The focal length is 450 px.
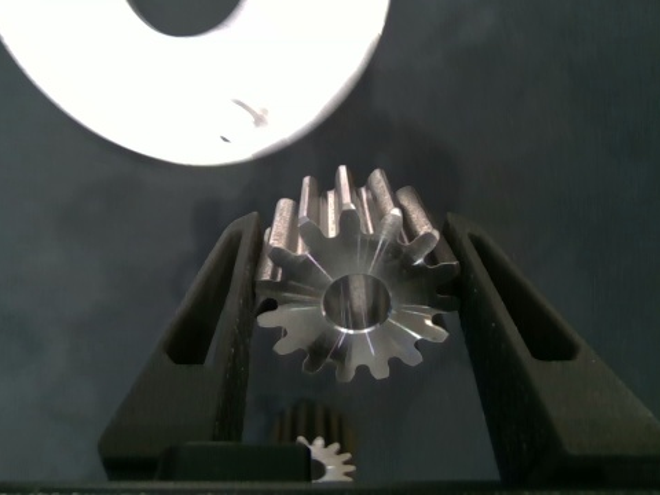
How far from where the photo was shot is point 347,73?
15.7 cm

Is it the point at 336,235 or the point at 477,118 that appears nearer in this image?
the point at 336,235

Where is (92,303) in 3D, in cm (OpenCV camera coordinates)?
(-10.8, 2.5, 19.8)

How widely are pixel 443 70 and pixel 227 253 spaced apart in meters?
0.113

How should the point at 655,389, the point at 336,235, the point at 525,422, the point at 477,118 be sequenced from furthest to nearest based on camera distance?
the point at 655,389 > the point at 477,118 > the point at 336,235 > the point at 525,422

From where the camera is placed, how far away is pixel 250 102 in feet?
0.526

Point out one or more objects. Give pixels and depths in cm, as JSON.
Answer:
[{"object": "larger gear", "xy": [348, 296], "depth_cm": 11.1}]

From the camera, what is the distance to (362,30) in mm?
151

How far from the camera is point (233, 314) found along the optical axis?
85mm

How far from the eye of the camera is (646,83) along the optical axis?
0.169 m

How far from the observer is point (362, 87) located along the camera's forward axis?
166 millimetres

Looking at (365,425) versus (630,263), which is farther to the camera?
(365,425)

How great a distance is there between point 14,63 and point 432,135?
16.0 cm

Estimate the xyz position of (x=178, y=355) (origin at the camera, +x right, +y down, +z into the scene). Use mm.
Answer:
(-27, 19, 79)

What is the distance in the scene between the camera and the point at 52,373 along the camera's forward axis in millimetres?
211

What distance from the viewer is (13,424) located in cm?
22.3

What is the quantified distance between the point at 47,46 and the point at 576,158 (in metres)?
0.200

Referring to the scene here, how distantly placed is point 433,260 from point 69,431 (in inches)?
8.69
